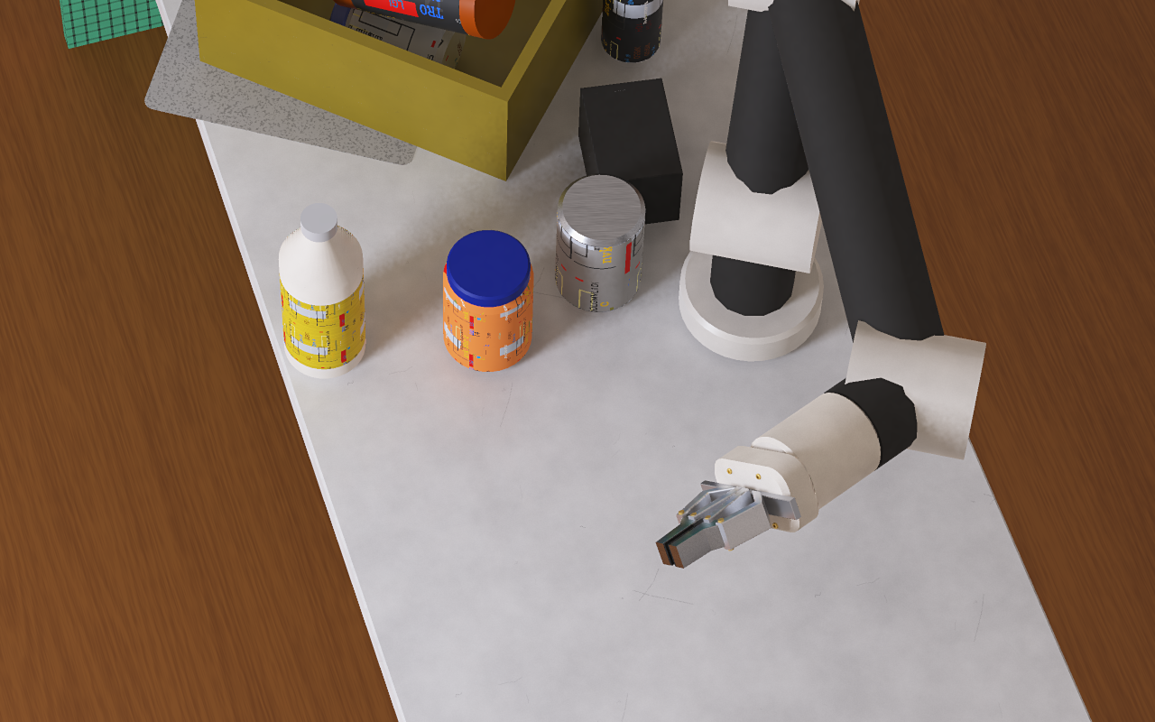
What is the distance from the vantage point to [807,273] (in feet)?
11.689

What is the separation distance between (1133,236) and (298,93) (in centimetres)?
122.8

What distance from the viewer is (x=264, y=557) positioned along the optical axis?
431.9 cm

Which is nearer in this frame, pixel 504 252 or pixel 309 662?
pixel 504 252

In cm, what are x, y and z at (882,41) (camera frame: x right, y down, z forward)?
(34.2, -35.8, 468.6)

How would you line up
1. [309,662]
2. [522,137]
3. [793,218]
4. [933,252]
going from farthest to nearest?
[933,252] → [309,662] → [522,137] → [793,218]

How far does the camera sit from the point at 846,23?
331.0cm

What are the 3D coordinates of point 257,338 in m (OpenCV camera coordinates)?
(-0.342, -0.024, 4.459)

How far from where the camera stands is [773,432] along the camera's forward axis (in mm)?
3184

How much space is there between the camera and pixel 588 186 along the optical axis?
3514 millimetres

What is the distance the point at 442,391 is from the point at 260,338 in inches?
37.57

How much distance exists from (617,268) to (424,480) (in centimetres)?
24.3

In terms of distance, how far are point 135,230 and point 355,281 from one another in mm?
1133

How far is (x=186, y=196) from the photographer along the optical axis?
14.938 ft

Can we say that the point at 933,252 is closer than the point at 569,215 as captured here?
No

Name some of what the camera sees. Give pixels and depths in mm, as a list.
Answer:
- bottle [322, 295]: 3426 mm
- jar [487, 300]: 3448 mm

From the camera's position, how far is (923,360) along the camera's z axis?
3226 millimetres

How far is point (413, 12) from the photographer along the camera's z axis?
11.746ft
